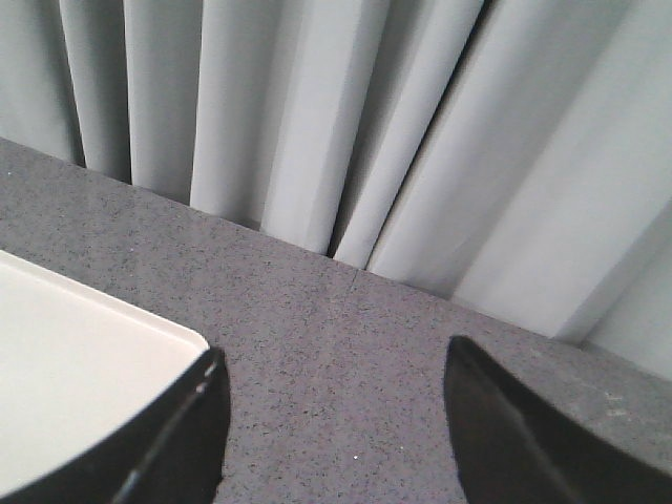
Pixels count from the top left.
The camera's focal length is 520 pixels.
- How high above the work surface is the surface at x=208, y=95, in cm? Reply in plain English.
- Its height is 15.8 cm.
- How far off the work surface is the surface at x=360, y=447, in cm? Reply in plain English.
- Its height is 0.0 cm.
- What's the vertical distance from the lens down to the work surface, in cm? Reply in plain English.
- The camera is at 42.0 cm.
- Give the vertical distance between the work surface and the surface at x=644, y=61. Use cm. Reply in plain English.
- Its height is 31.0 cm.
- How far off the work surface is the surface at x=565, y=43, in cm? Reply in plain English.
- Its height is 30.5 cm.
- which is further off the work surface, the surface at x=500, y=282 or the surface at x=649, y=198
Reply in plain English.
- The surface at x=649, y=198 is higher.
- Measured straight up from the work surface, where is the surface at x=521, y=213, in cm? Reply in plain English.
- It's 12.3 cm up.
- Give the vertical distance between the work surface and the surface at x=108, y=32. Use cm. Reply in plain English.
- It's 17.4 cm up.
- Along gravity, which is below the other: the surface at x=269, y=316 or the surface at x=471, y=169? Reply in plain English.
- It's the surface at x=269, y=316.
